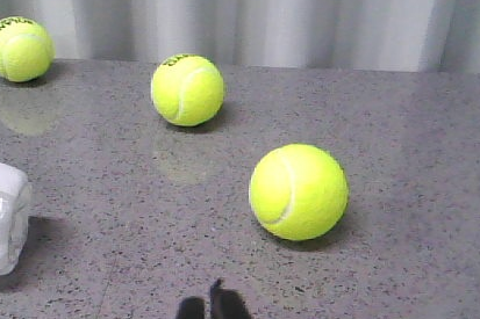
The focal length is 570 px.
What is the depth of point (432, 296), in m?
0.359
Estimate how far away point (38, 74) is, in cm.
61.1
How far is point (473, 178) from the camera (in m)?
0.473
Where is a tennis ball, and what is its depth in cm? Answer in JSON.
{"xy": [299, 188], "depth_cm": 36.7}
